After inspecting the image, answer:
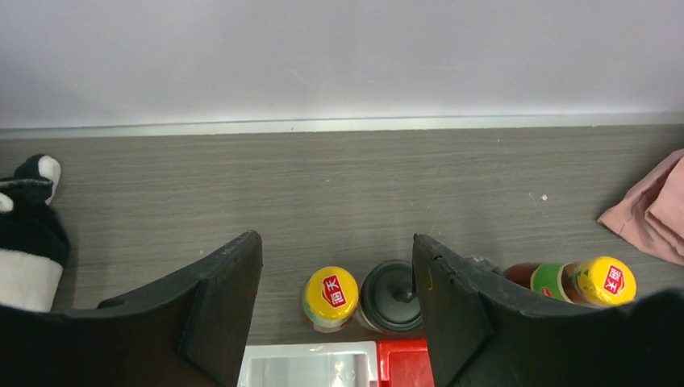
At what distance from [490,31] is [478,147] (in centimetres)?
16.0

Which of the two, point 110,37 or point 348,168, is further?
point 348,168

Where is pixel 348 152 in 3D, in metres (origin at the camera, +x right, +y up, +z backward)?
(0.008, 0.056, -0.459)

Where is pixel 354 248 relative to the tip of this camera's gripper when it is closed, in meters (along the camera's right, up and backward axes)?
(0.018, -0.046, -0.267)

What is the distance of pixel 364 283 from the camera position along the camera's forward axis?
30.0 cm

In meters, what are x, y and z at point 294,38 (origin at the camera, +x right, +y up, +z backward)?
(-0.048, 0.158, -0.349)

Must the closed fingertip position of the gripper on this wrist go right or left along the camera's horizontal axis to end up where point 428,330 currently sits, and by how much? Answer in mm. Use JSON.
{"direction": "right", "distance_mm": 33}

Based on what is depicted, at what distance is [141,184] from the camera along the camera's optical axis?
426mm

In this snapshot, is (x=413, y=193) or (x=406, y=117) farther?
(x=406, y=117)

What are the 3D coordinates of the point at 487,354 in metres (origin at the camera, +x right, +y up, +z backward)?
(0.031, -0.033, -0.073)

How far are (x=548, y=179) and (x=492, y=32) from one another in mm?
217

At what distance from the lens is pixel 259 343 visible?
0.375 meters

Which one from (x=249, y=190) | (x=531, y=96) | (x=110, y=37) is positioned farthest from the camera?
(x=531, y=96)

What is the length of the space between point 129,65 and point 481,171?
43.6cm

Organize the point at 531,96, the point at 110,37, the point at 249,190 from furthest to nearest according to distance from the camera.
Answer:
the point at 531,96, the point at 249,190, the point at 110,37

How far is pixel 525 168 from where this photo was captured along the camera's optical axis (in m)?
0.468

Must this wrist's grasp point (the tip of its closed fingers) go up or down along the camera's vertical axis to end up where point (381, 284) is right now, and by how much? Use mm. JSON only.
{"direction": "down", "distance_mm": 57}

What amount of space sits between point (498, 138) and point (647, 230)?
209mm

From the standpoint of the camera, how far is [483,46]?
14.91 inches

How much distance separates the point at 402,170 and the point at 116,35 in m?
0.343

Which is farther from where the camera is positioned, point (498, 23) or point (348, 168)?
point (348, 168)

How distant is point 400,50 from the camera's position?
0.375 m

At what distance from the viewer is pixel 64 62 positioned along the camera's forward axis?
0.356 metres

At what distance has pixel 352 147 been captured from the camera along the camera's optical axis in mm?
462

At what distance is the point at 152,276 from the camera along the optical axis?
1.282ft

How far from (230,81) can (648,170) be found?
0.569m

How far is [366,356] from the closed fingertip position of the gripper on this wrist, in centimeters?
20.1
